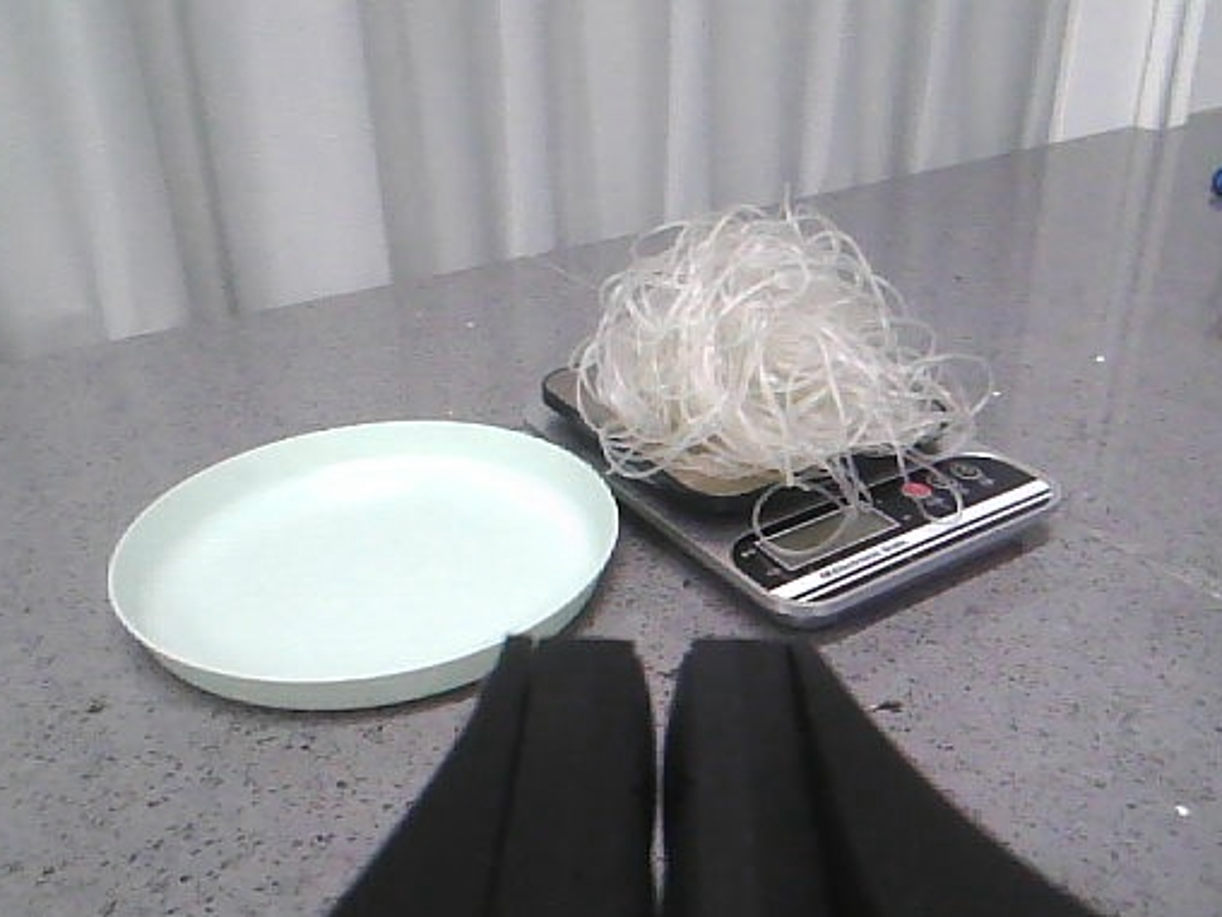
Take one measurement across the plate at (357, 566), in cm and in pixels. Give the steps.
Real span ~ 17.8 cm
Opposite edges: (113, 604), (617, 527)
Span in the image = sqrt((617 - 113)**2 + (604 - 527)**2) = 510 px
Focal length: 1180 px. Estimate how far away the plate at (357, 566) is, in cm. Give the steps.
Distance = focal length * real span / span in the image = 1180 * 17.8 / 510 = 41.2 cm
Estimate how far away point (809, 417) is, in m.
0.436
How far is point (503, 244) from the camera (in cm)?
82.5
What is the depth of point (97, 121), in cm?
63.7
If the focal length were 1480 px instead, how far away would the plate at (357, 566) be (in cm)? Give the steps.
Distance = focal length * real span / span in the image = 1480 * 17.8 / 510 = 51.7 cm
